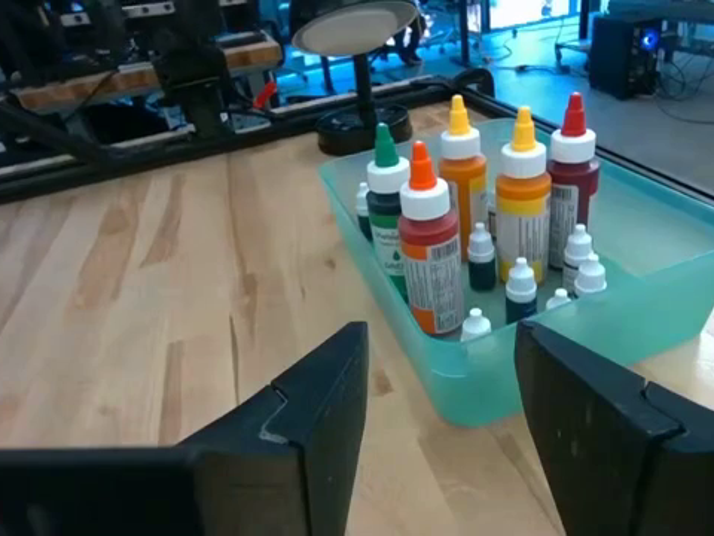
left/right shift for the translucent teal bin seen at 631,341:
right by 10.8 centimeters
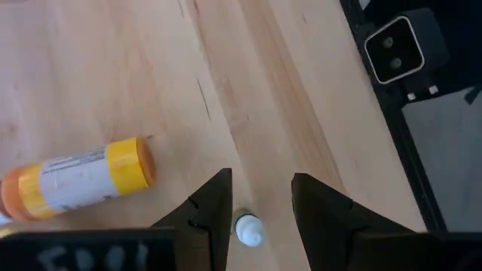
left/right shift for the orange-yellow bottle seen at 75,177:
left by 10.5 centimeters
